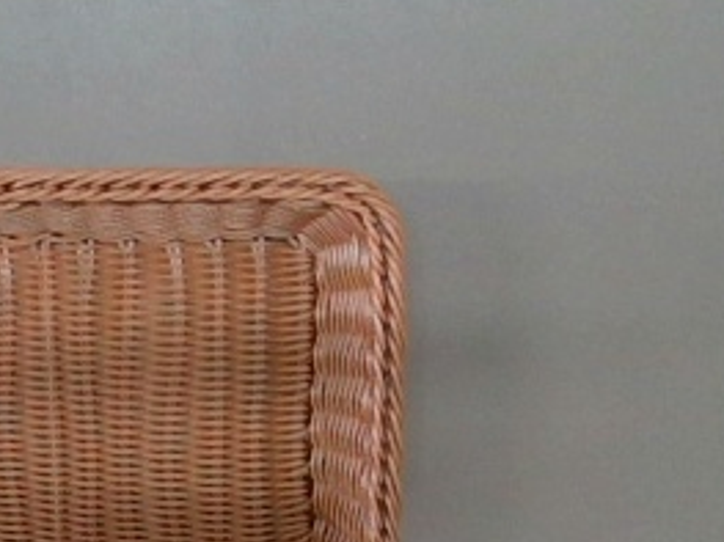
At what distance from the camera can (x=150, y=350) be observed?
540 millimetres

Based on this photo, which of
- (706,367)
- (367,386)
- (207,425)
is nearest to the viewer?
(367,386)

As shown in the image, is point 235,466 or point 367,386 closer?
point 367,386

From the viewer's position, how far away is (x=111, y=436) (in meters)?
0.544

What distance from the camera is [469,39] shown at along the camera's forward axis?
547 millimetres

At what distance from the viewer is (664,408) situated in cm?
59.1

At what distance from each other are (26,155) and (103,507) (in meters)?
0.188

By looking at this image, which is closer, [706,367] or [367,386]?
[367,386]

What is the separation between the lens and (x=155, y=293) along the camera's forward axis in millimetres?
536

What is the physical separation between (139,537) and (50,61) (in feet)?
0.820

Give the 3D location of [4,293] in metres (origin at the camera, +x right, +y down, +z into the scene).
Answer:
(-0.181, 0.011, 0.524)

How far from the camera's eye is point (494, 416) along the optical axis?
57.8cm

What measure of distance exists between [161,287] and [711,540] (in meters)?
0.333

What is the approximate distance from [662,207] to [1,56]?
33.8cm

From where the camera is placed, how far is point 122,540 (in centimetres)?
55.3

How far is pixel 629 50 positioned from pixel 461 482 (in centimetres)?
23.3

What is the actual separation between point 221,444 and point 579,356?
0.634ft

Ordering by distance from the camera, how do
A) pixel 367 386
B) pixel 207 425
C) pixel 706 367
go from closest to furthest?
pixel 367 386
pixel 207 425
pixel 706 367

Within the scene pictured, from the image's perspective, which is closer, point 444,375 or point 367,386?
point 367,386

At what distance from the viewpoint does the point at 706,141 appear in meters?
0.574

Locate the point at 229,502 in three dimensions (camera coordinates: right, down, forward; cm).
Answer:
(-7.0, 12.4, 55.9)

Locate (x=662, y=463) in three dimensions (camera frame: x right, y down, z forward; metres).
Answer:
(0.160, 0.105, 0.596)

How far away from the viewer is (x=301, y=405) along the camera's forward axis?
556mm
